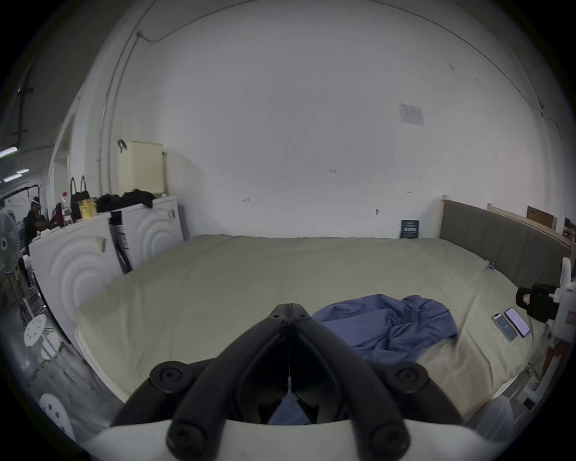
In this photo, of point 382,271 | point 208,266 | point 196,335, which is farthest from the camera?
point 208,266

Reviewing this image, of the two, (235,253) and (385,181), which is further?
(385,181)

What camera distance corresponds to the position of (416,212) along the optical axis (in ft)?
3.611

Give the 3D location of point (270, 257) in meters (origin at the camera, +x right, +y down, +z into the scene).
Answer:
(-0.092, 0.136, 0.872)

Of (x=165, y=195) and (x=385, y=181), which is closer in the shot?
(x=385, y=181)

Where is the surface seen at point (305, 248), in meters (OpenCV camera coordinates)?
(0.099, 0.100, 0.970)

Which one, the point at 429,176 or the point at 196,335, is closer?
the point at 196,335

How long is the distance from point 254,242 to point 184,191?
2.837 feet

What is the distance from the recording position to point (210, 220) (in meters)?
1.360

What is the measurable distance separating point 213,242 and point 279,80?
1303 millimetres

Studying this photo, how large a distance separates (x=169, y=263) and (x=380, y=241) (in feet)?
4.247

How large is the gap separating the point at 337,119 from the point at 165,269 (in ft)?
4.643

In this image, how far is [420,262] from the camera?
0.696 meters

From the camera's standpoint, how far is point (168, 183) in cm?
132.2

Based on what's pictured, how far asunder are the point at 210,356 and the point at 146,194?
1155 millimetres

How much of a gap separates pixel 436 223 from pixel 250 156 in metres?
1.604

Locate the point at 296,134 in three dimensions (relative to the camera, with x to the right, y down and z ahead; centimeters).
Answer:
(5.6, -68.0, 108.3)

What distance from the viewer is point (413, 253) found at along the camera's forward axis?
32.01 inches

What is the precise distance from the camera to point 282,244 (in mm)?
1048

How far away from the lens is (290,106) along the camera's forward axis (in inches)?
40.32

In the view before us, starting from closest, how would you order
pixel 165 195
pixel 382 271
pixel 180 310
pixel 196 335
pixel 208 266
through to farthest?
pixel 196 335 → pixel 180 310 → pixel 382 271 → pixel 208 266 → pixel 165 195

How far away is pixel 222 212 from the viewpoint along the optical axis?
132.2cm

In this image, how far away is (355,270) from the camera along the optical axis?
702 millimetres
